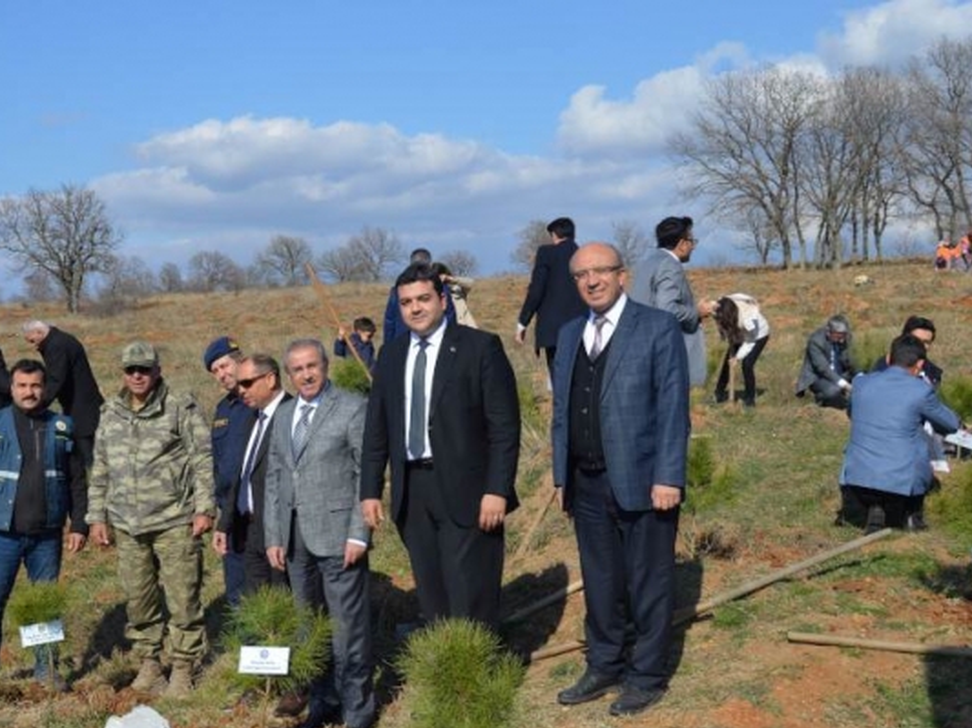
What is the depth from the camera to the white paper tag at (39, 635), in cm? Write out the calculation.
Edges: (19, 637), (64, 629)
True size parallel to the image plane ≈ 23.5 cm
Size in pixels = √((64 - 19)² + (637 - 629)²) = 46 px
Focal length ≈ 1070 px
Distance = focal length × true size / size in pixels = 1070 × 23.5 / 46 = 546.6 cm
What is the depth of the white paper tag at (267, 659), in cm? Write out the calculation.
Edges: (238, 660), (290, 661)
True size parallel to the image plane ≈ 21.7 cm
Size in pixels = √((290 - 238)² + (661 - 660)²) = 52 px
Distance = focal length × true size / size in pixels = 1070 × 21.7 / 52 = 446.5 cm
